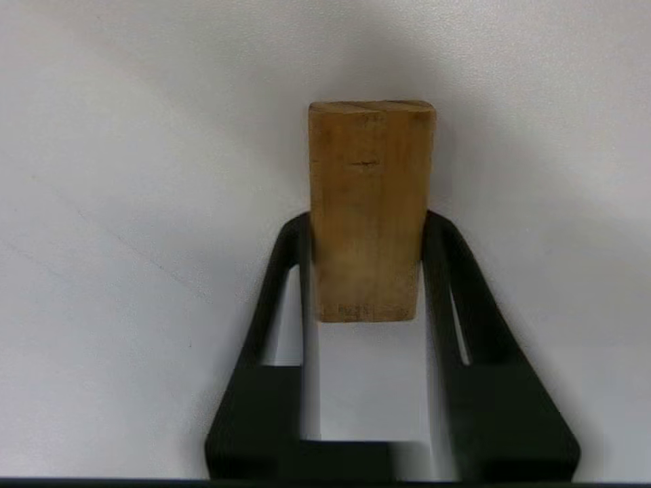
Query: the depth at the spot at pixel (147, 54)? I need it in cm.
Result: 14.4
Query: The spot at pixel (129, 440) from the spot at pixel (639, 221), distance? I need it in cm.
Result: 25.2
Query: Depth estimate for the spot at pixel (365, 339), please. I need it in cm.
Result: 18.9
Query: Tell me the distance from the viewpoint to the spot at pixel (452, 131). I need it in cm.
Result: 15.8
